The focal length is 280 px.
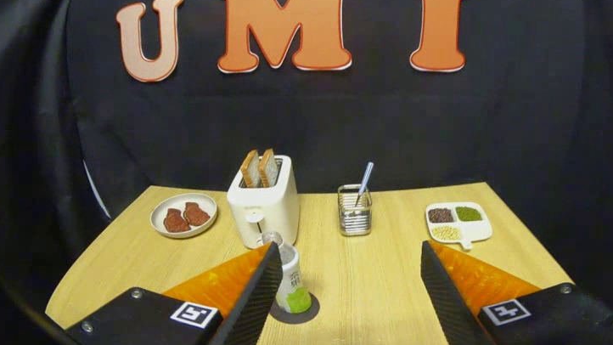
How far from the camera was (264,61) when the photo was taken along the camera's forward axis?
2.135 feet

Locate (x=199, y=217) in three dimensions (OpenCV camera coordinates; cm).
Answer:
(-27.9, 14.0, 67.7)

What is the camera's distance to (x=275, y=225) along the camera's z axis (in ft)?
1.78

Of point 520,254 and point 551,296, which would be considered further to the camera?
point 520,254

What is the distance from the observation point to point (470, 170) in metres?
0.72

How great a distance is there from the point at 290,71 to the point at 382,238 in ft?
1.66

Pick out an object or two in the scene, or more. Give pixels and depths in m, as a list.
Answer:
- dark round coaster (304, 315): 0.409 m
- small bottle (294, 283): 0.367 m
- metal holder (354, 211): 0.607 m
- wooden table (361, 326): 0.377 m
- plate (184, 216): 0.688 m
- white toaster (263, 209): 0.521 m

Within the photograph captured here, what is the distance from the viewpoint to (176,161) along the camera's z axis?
866 mm

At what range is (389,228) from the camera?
624 mm

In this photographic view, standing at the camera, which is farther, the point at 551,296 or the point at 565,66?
the point at 565,66

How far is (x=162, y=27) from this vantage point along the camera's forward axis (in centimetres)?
65.1

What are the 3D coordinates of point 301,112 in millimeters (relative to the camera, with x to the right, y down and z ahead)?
(-14, -176, 703)

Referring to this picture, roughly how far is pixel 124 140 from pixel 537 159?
142.7 cm

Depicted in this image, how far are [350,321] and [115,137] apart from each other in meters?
1.01

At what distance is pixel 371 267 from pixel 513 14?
0.82 metres

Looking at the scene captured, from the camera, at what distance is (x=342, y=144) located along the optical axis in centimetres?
73.1

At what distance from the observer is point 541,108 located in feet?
1.92

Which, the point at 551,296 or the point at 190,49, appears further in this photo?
the point at 190,49
